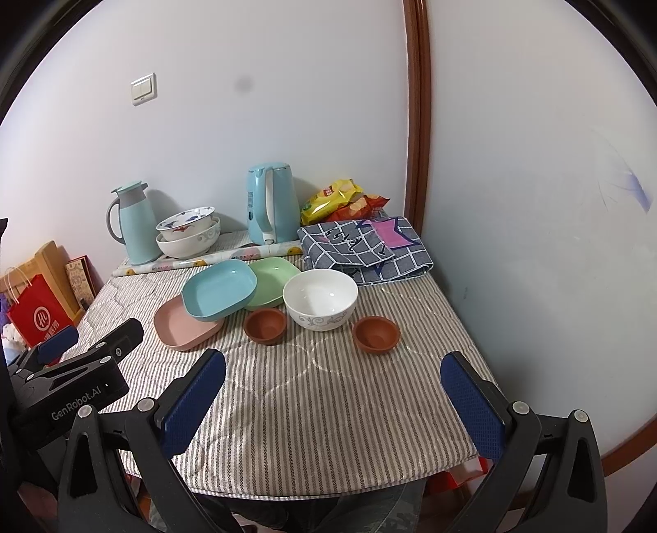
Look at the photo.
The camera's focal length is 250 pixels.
So how far away from us is pixel <290, 458> in this picture? Use centimetres.
24.9cm
So how far away from us is pixel <180, 368> in this picture? Use centimetres.
34.2cm
So how far away from us is pixel <545, 224> in this picture? Use centimetres.
29.9cm
